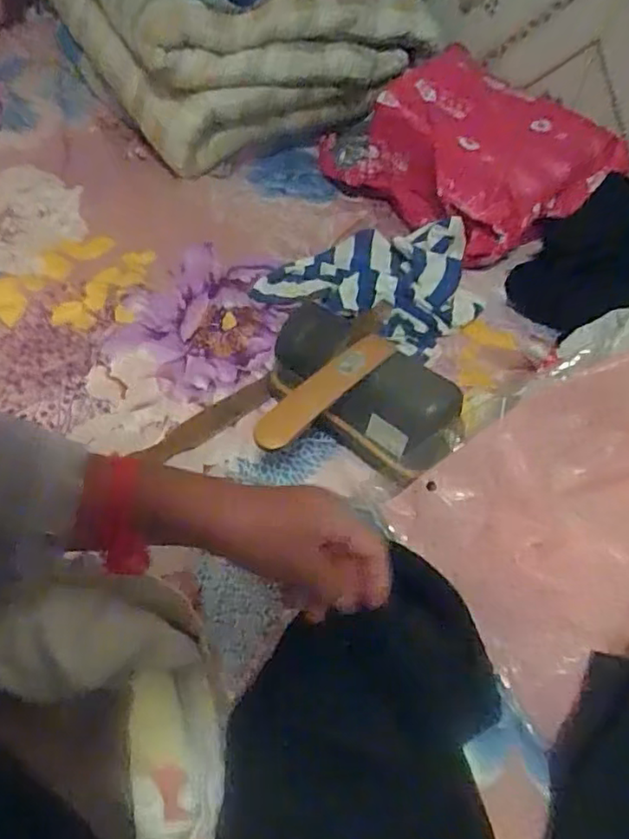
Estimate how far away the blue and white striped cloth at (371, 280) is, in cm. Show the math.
Edge pixels: (250, 293), (462, 263)
True span ≈ 26.2 cm
Apparent span = sqrt((462 - 250)^2 + (293 - 263)^2) = 214 px
Focal length ≈ 630 px
Depth = focal length * true span / apparent span = 630 * 26.2 / 214 = 77.1 cm
